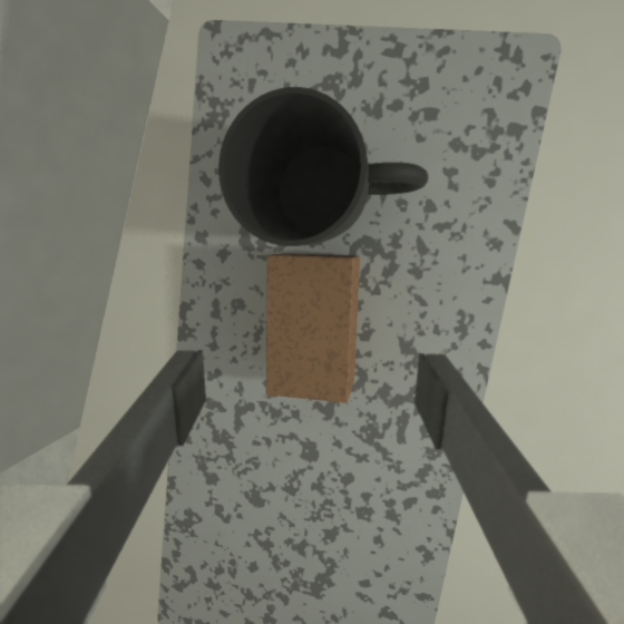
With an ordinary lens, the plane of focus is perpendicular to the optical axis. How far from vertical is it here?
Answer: 75 degrees
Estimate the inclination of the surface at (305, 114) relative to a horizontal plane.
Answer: 88 degrees
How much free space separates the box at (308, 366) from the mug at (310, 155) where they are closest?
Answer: 0.7 cm
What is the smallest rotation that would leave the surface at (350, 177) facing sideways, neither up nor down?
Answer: 90 degrees
